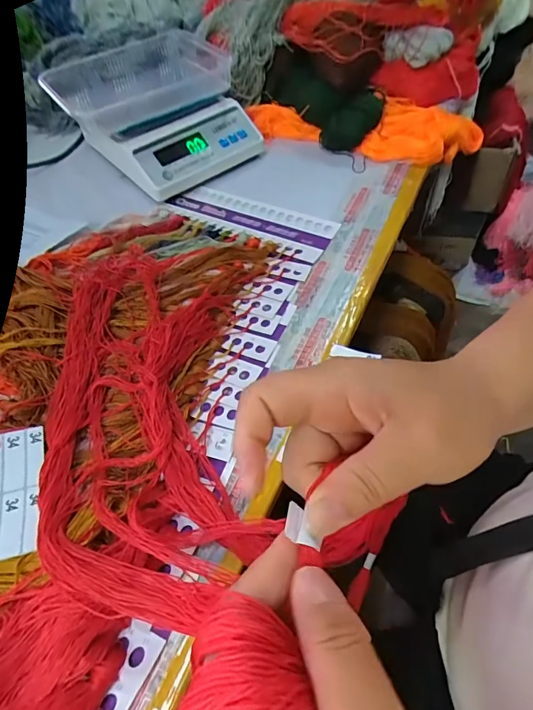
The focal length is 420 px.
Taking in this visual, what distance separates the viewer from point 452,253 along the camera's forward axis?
1253mm

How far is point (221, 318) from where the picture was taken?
1.466 ft

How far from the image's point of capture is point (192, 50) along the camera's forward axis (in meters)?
0.668

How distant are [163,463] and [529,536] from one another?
0.279 metres

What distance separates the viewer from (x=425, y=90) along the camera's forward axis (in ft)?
2.083

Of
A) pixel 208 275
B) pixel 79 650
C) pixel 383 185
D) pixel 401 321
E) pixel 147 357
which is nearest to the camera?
pixel 79 650

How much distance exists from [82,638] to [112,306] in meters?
0.282

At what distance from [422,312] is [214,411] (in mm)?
578

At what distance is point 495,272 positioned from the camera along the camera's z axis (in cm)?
126.2

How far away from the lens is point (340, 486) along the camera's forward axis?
0.167 meters

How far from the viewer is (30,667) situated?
0.864 feet

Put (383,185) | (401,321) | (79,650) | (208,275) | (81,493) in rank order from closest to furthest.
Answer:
1. (79,650)
2. (81,493)
3. (208,275)
4. (383,185)
5. (401,321)

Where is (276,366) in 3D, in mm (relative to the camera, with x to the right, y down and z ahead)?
(10, 12, 423)

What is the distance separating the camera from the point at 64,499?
0.322 metres

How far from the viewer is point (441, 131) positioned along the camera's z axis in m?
0.583

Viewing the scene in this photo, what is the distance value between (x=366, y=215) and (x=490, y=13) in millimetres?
389

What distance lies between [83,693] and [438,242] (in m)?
1.262

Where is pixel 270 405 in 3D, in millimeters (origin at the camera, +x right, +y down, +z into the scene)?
(2, 22, 185)

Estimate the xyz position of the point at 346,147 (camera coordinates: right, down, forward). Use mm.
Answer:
(123, -321, 652)

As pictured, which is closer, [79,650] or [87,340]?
[79,650]

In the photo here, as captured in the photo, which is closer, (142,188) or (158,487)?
(158,487)

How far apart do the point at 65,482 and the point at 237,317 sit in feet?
0.734
